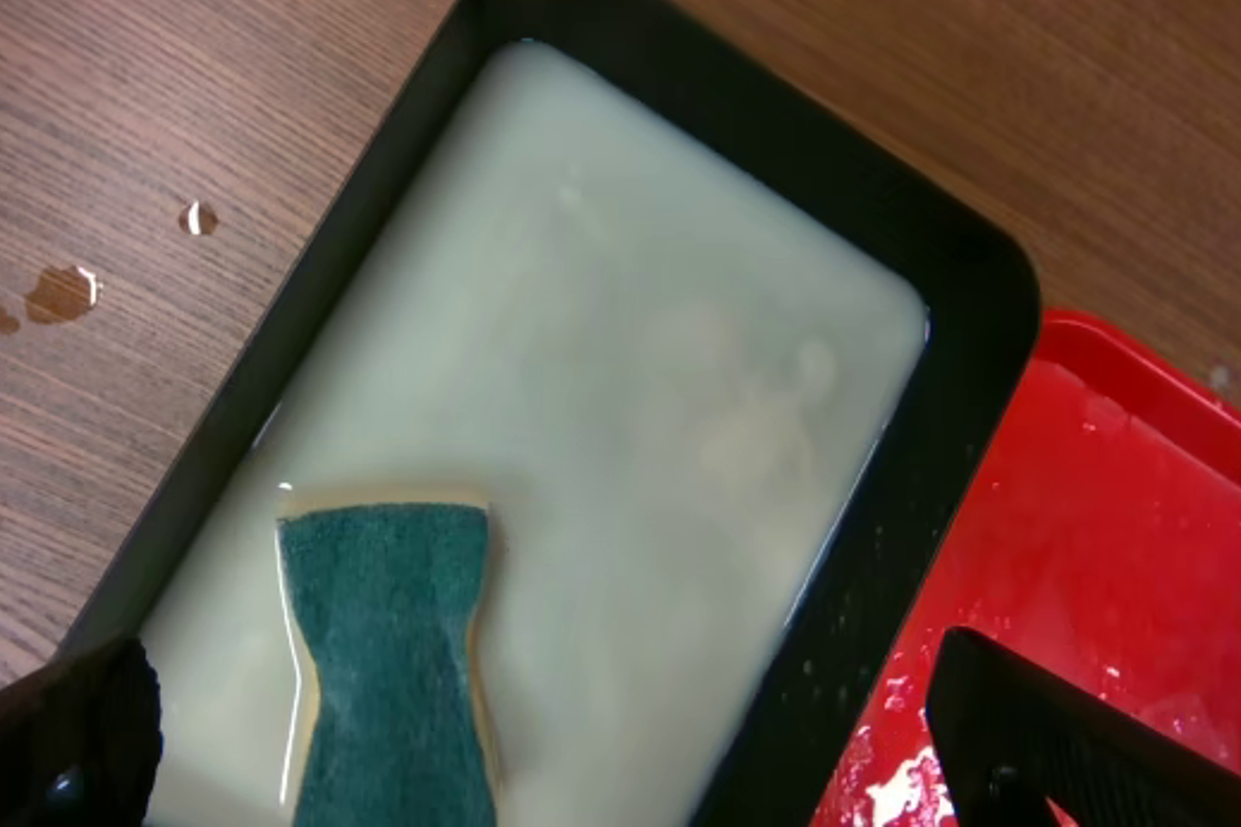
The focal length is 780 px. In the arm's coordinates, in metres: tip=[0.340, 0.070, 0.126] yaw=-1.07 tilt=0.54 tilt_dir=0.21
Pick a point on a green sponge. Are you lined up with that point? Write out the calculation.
Green sponge: pixel (381, 560)
Where the gripper would land: (468, 554)
Error right in the image ≈ -0.022 m
Error up in the image ≈ -0.001 m
Image right, in the arm's axes = (cos(yaw), sin(yaw)) = (cos(-1.07), sin(-1.07)) = (0.480, -0.877)
Image up, in the arm's axes = (-sin(yaw), cos(yaw)) = (0.877, 0.480)
Move = error right × image right + error up × image up = -0.022 × (0.480, -0.877) + (-0.001) × (0.877, 0.480) = (-0.011, 0.019) m
New position = tip + move = (0.340, 0.070) + (-0.011, 0.019) = (0.329, 0.089) m
Length of the move = √((-0.011)² + 0.019²) = 0.022 m
Lined up (within 0.02 m)? 0.022 ≥ 0.02, so no
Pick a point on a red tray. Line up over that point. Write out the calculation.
Red tray: pixel (1125, 555)
Where the gripper would land: (468, 554)
Error right in the image ≈ 0.233 m
Error up in the image ≈ -0.008 m
Image right, in the arm's axes = (cos(yaw), sin(yaw)) = (cos(-1.07), sin(-1.07)) = (0.480, -0.877)
Image up, in the arm's axes = (-sin(yaw), cos(yaw)) = (0.877, 0.480)
Move = error right × image right + error up × image up = 0.233 × (0.480, -0.877) + (-0.008) × (0.877, 0.480) = (0.105, -0.208) m
New position = tip + move = (0.340, 0.070) + (0.105, -0.208) = (0.445, -0.138) m
Length of the move = √(0.105² + (-0.208)²) = 0.233 m
Already lined up (within 0.02 m)? 0.233 ≥ 0.02, so no
